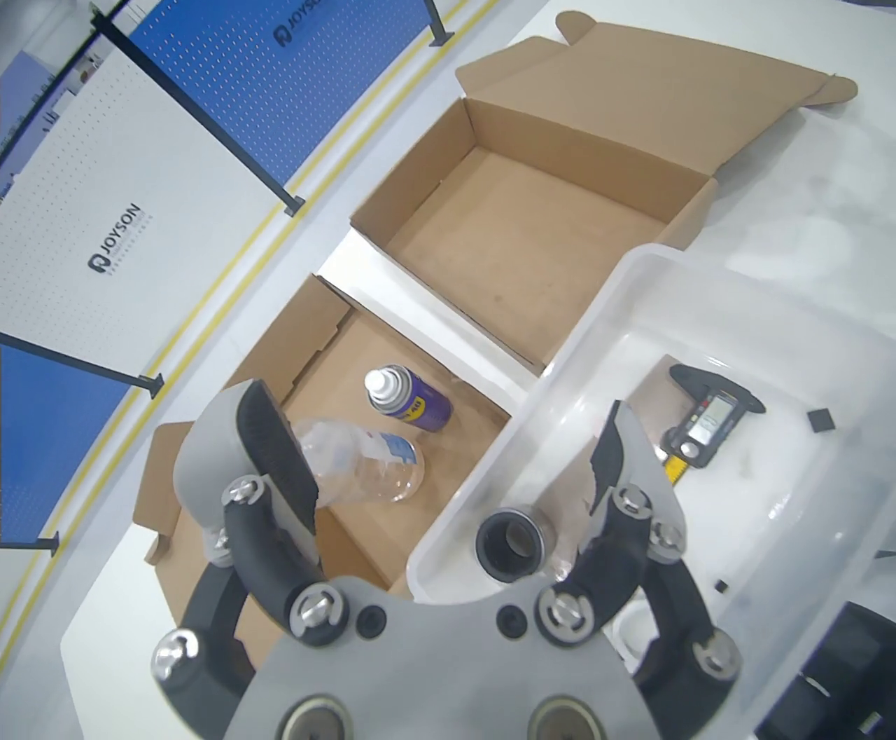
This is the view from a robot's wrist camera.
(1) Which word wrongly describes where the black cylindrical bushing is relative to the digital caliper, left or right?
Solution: right
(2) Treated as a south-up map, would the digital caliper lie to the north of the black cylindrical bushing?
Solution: no
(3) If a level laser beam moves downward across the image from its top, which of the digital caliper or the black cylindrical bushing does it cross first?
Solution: the digital caliper
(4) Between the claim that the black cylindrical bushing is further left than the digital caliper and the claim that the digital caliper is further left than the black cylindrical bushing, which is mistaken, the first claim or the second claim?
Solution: the second claim
